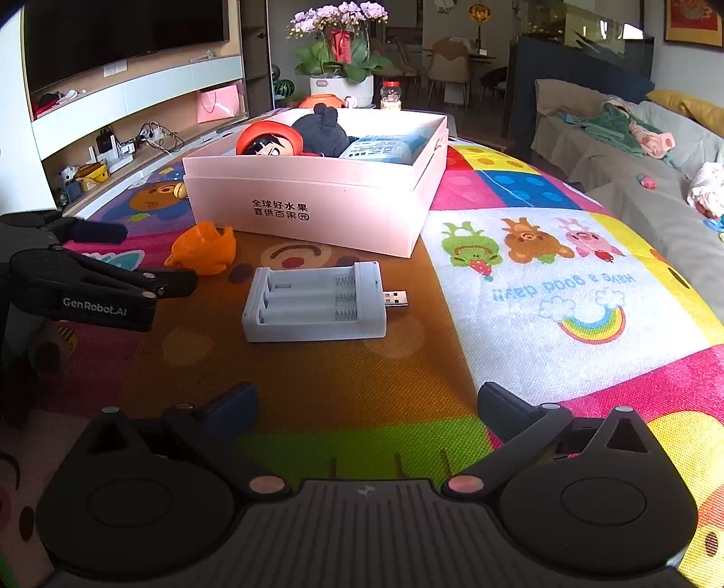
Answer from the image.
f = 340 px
point [212, 71] z-depth: 176.6 centimeters
depth at point [316, 435]: 14.1 centimeters
larger camera distance point [224, 123] or point [364, 97]: point [224, 123]
point [518, 172] z distance from camera: 36.9 centimeters
depth reading for point [606, 329]: 17.7 centimeters
depth at point [169, 133]: 178.6 centimeters
spatial distance point [518, 172] to point [606, 329]: 26.7 centimeters
